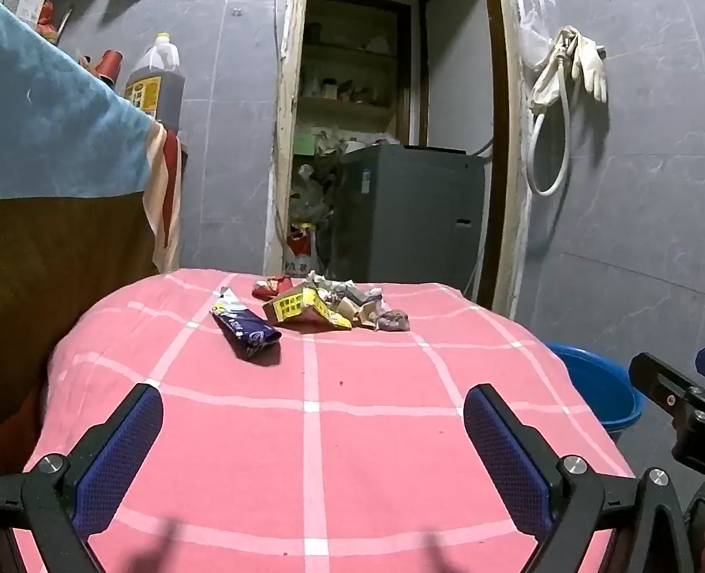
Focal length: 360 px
Measure the spot at pixel [504, 39] to the spot at pixel [110, 183], straight line. [centimetres]
Answer: around 121.7cm
Tell me the distance from the camera to the spot at pixel [334, 148]. [centimetres]
Answer: around 193.4cm
Need the farther of the spot at pixel [110, 183] and the spot at pixel [247, 348] from the camera.
Answer: the spot at pixel [110, 183]
From the camera's viewpoint, is the spot at pixel [337, 308] closer in than the spot at pixel [504, 39]? True or false?
Answer: true
What depth does the camera see the spot at pixel [363, 143] at? [centimetres]
Answer: around 208.4cm
